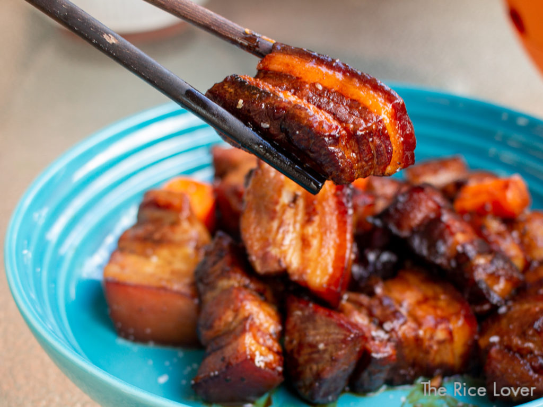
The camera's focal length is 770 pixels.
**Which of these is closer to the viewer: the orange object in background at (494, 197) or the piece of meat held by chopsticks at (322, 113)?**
The piece of meat held by chopsticks sits closer.

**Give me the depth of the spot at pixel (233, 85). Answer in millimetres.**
I'd estimate 177 mm.

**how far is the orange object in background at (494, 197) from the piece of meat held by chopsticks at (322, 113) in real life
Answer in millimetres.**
Around 89 mm.

